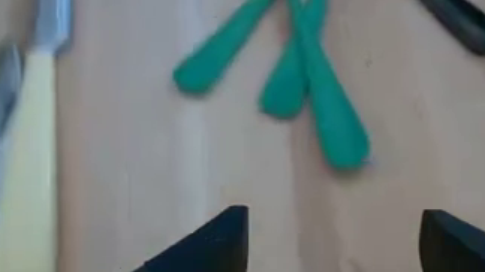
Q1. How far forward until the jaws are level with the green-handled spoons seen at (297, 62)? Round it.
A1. 0.11 meters

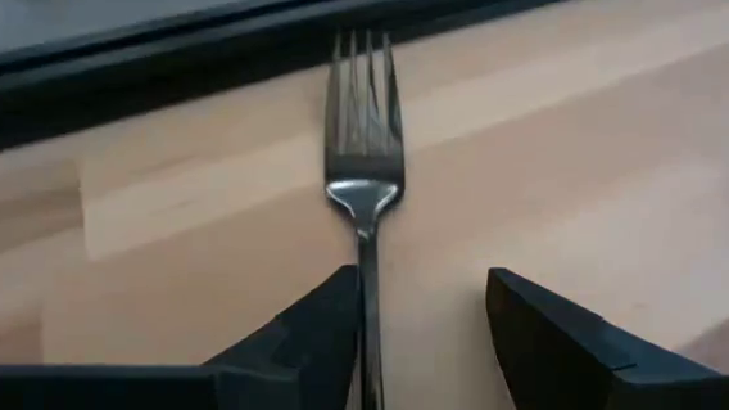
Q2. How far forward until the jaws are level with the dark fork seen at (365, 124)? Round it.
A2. 0.04 meters

